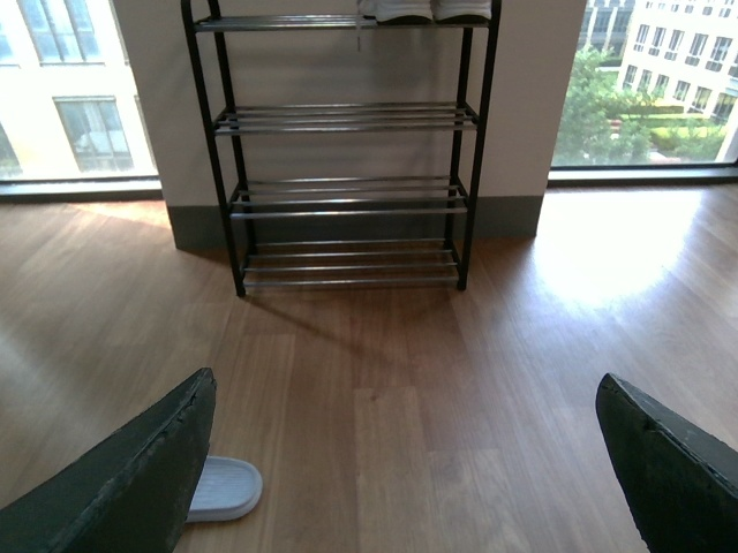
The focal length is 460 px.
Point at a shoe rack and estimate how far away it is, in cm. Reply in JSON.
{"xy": [434, 258], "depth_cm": 115.6}
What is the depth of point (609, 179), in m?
1.48
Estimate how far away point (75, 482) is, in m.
0.07
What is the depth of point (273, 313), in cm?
94.3
